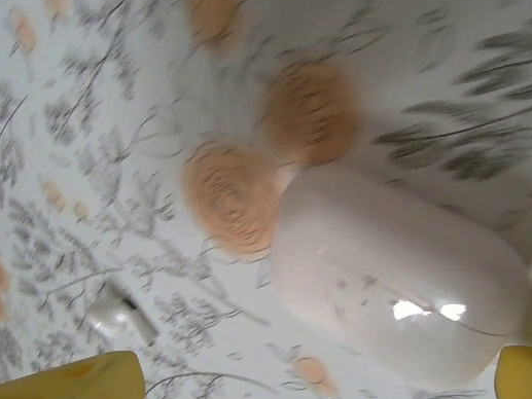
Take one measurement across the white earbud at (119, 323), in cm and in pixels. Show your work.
Real size ~ 1.8 cm
Edges: (110, 334), (136, 303)
Apparent size = sqrt((136 - 110)**2 + (334 - 303)**2) = 40 px
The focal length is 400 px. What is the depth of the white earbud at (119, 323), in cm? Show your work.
Distance = focal length * real size / apparent size = 400 * 1.8 / 40 = 18.0 cm
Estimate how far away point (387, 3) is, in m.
0.08
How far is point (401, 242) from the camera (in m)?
0.09
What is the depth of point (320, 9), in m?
0.09
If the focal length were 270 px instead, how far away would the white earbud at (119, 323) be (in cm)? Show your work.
Distance = focal length * real size / apparent size = 270 * 1.8 / 40 = 12.2 cm
